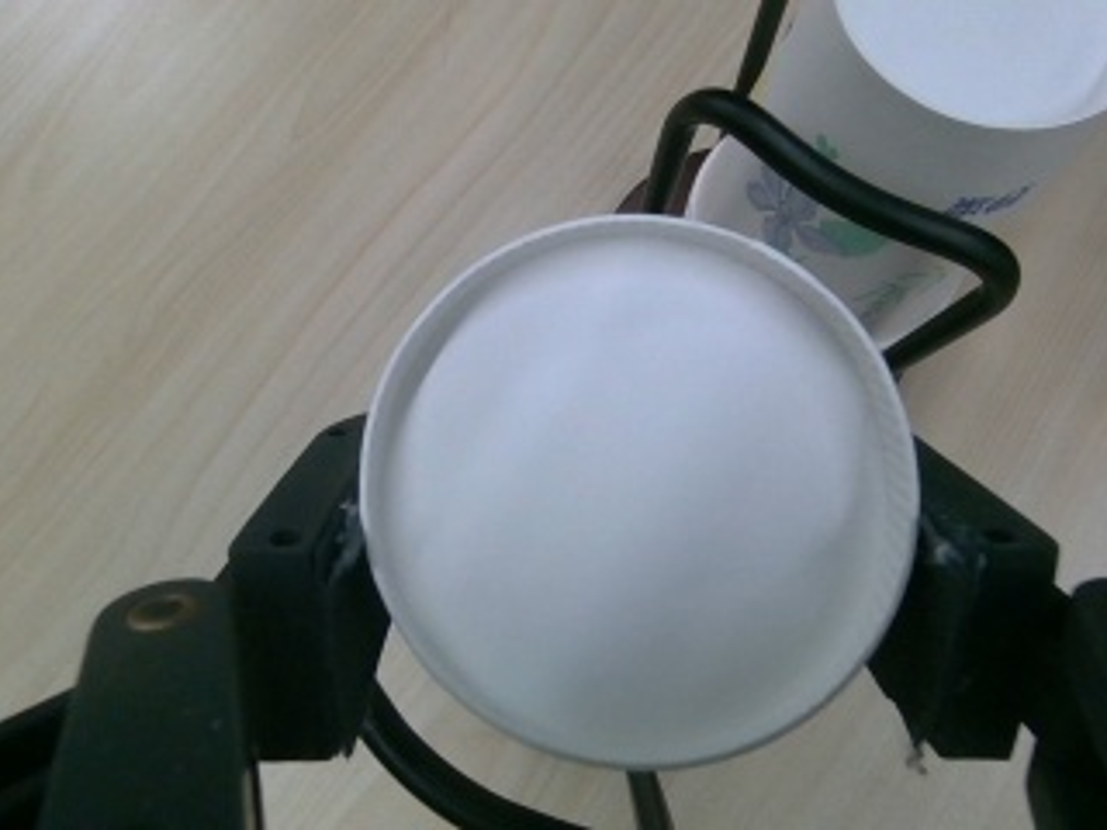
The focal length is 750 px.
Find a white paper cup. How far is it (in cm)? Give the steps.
Pixel: (641, 475)
Edges: (361, 492), (915, 492)
Size in pixels = 915 − 361 = 554 px
Physical size ≈ 5.7 cm
Depth = focal length × physical size ÷ size in pixels = 750 × 5.7 ÷ 554 = 7.7 cm
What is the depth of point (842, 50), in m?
0.12
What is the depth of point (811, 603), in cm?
7.7
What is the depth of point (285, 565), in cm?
7.1
